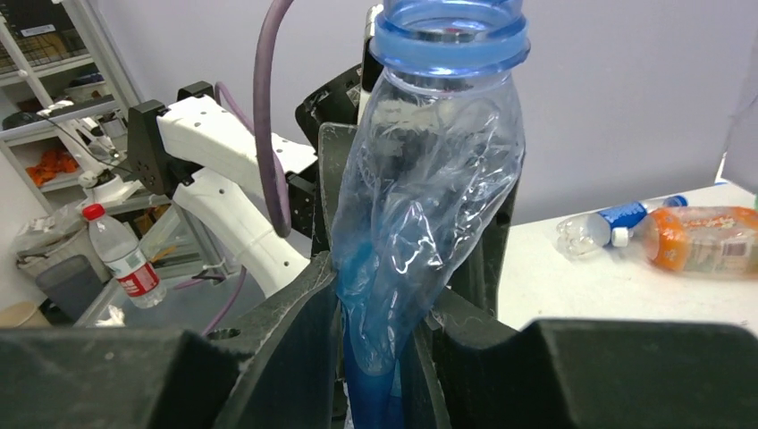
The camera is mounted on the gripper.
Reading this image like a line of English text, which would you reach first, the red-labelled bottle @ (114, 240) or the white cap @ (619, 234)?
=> The red-labelled bottle
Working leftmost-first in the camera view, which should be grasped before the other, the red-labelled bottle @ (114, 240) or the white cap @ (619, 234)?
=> The red-labelled bottle
